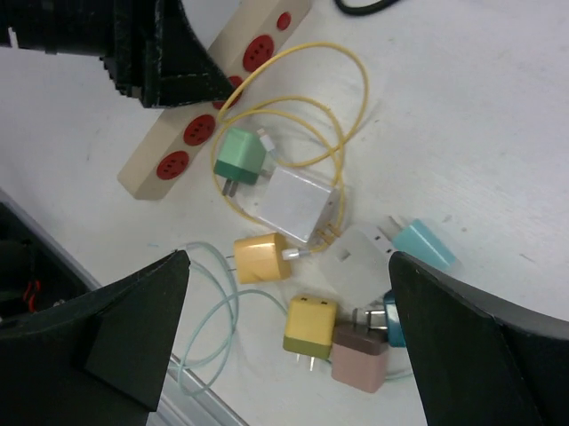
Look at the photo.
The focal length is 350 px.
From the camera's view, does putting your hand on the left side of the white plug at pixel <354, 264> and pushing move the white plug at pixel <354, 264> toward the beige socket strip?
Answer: No.
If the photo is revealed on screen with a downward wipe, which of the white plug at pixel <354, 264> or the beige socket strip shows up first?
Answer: The beige socket strip.
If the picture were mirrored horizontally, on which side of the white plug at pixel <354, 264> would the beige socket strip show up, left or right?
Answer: Right.
